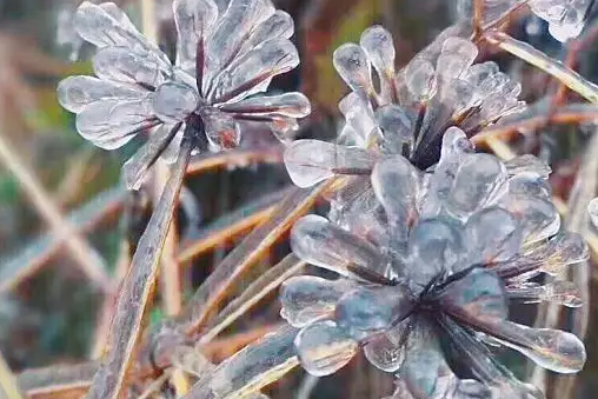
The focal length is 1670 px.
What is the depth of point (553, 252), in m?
0.173
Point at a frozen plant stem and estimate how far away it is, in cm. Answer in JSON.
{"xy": [127, 317], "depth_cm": 18.7}
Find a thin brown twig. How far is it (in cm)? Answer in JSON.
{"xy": [30, 184], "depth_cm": 25.8}
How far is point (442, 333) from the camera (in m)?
0.167
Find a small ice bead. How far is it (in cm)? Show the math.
Pixel: (544, 346)
Endpoints: (492, 326), (585, 361)
Size in the image = √((585 − 492)² + (361 − 326)²) = 99 px
Physical size ≈ 1.0 cm
Distance from the camera = focal length × physical size / size in the image = 1670 × 1.0 / 99 = 16.9 cm
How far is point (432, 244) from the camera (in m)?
0.164
